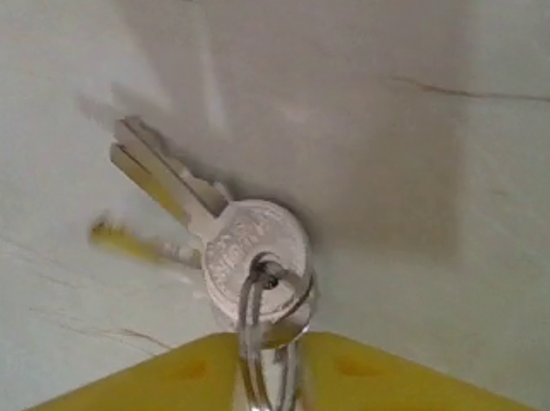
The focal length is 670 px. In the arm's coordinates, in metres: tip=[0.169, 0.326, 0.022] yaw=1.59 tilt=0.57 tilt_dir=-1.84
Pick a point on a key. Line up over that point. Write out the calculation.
Key: at (217, 241)
Going straight down, the gripper lands at: (289, 347)
Gap right in the picture ≈ -0.014 m
Gap up in the picture ≈ 0.012 m
Picture right, in the arm's axes = (cos(yaw), sin(yaw)) = (cos(1.59), sin(1.59)) = (-0.019, 1.000)
Picture up, in the arm's axes = (-sin(yaw), cos(yaw)) = (-1.000, -0.019)
Move = gap right * picture right + gap up * picture up = -0.014 * (-0.019, 1.000) + 0.012 * (-1.000, -0.019) = (-0.012, -0.014) m
Goal = tip + move = (0.169, 0.326) + (-0.012, -0.014) = (0.157, 0.312) m
Length of the move = sqrt((-0.012)^2 + (-0.014)^2) = 0.018 m
Lined up to begin with (within 0.02 m)? 0.018 < 0.02, so yes
